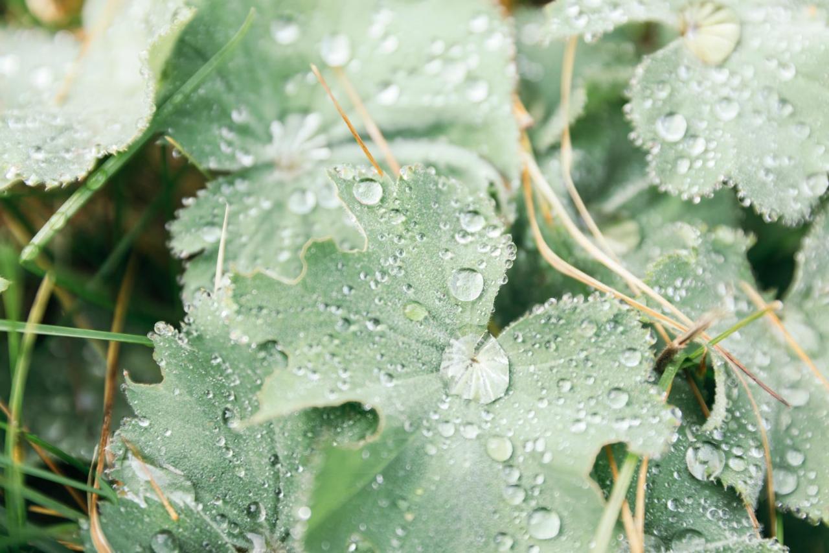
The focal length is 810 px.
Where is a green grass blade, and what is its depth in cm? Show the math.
Pixel: (129, 151)
Opposite edges: (20, 258), (251, 9)
Apparent size = sqrt((251 - 20)**2 + (258 - 9)**2) = 340 px
Actual size ~ 5.4 cm
Distance = focal length * actual size / apparent size = 810 * 5.4 / 340 = 12.9 cm
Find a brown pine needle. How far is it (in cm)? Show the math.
Pixel: (110, 402)
Opposite edges: (95, 547), (133, 256)
Apparent size = sqrt((133 - 95)**2 + (547 - 256)**2) = 293 px
Actual size ~ 5.1 cm
Distance = focal length * actual size / apparent size = 810 * 5.1 / 293 = 14.1 cm
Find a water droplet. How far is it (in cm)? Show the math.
Pixel: (476, 369)
Opposite edges: (444, 351), (506, 388)
Apparent size = sqrt((506 - 444)**2 + (388 - 351)**2) = 72 px
Actual size ~ 1.0 cm
Distance = focal length * actual size / apparent size = 810 * 1.0 / 72 = 11.2 cm
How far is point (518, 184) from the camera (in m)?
0.142
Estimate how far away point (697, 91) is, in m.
0.136
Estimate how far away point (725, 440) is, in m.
0.120
